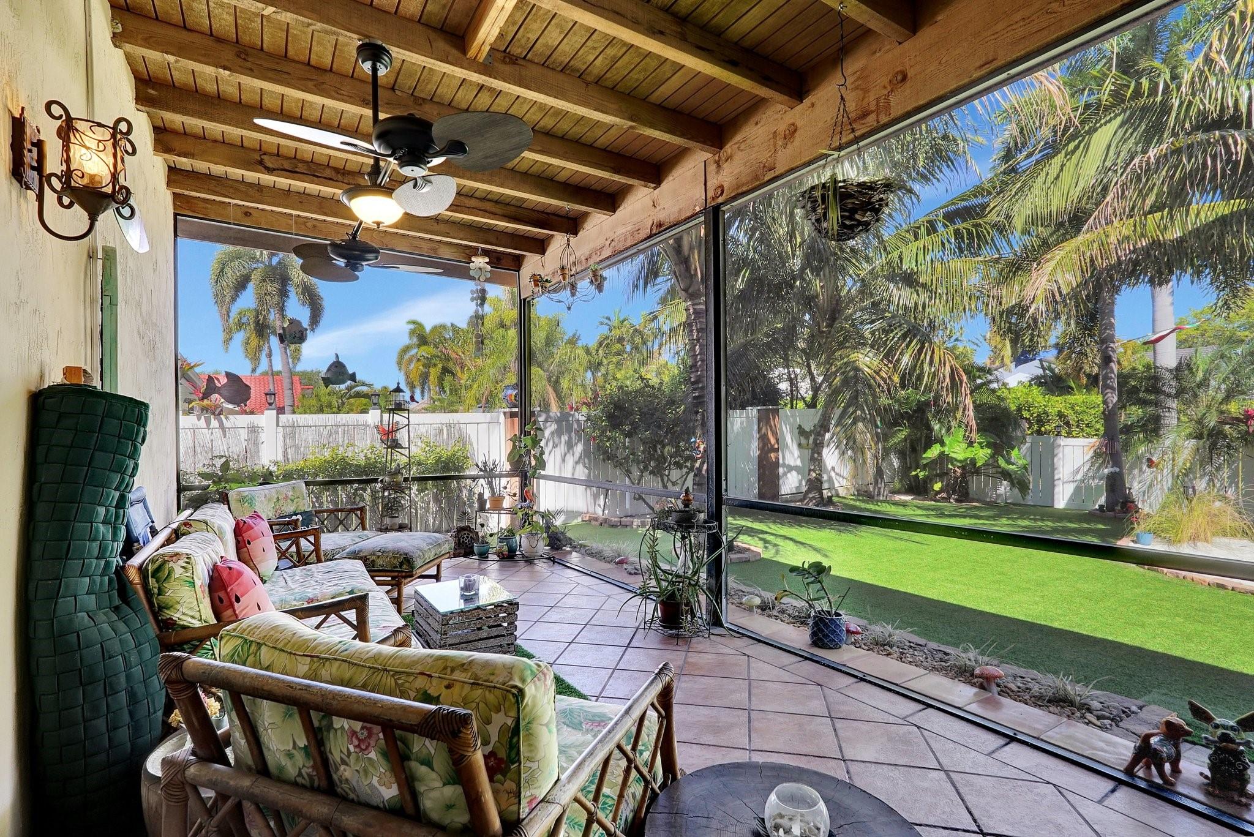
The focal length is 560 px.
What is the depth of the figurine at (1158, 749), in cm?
203.9
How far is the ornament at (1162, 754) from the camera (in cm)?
203.9
